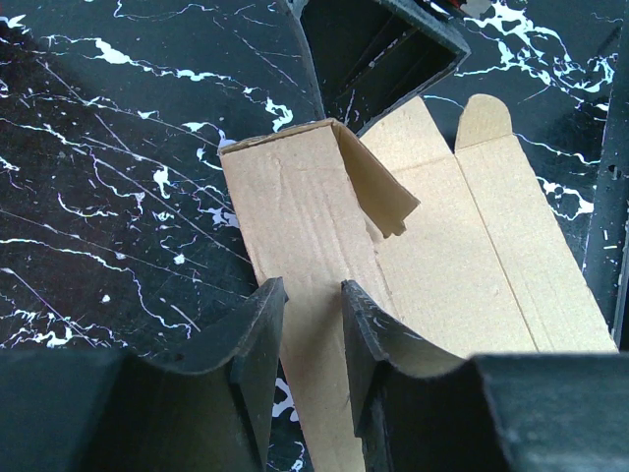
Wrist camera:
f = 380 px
### Under 20 centimetres from the camera, the spot at pixel column 599, row 200? Reply YES or NO.
NO

### Estimate the camera's range to the spot at pixel column 562, row 146. Give it in centimetres. No need to be exact. Don't use digits.
Twenty-eight centimetres

### Between the spot at pixel column 487, row 70 and the spot at pixel column 349, row 163, what's closest to the camera?
The spot at pixel column 349, row 163

### Estimate the real-world distance between the spot at pixel column 562, row 146 and the spot at pixel column 599, row 200. Give it in centimetres. No need to be exact. Don't use digits.
Five centimetres

### What distance separates the spot at pixel column 530, row 158 from the camera? Give it in centimetres. No need to be exact. Don't use digits.
Twenty-eight centimetres

### Report the point-to-point distance between the spot at pixel column 487, row 70 and the spot at pixel column 64, row 193. Give it in centimetres. No need to be exact. Don't use digits.
Thirty-one centimetres

### Compute the depth of the spot at pixel column 64, row 193 in camera coordinates. Give it in centimetres. No need to be exact. Don't use digits.
Twenty-four centimetres

### From the camera, how far is the spot at pixel column 500, row 128? Give it in centimetres. No need to be exact. Don't use digits.
Twenty-seven centimetres

